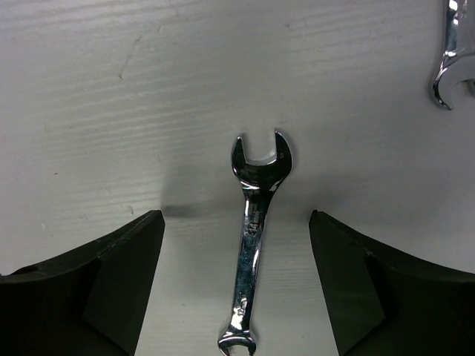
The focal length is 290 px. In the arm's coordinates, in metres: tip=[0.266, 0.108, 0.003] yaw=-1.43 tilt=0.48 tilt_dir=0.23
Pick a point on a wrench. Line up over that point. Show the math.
Wrench: at (260, 181)
Where the gripper would land: (235, 215)
Error right in the picture ≈ 0.012 m
Error up in the picture ≈ 0.020 m
Picture right, in the arm's axes = (cos(yaw), sin(yaw)) = (cos(-1.43), sin(-1.43)) = (0.140, -0.990)
Picture up, in the arm's axes = (-sin(yaw), cos(yaw)) = (0.990, 0.140)
Move = error right × picture right + error up × picture up = 0.012 × (0.140, -0.990) + 0.020 × (0.990, 0.140) = (0.021, -0.009) m
New position = tip + move = (0.266, 0.108) + (0.021, -0.009) = (0.287, 0.099) m
Length of the move = √(0.021² + (-0.009)²) = 0.023 m
Lined up before moving (within 0.02 m)? 0.023 ≥ 0.02, so no
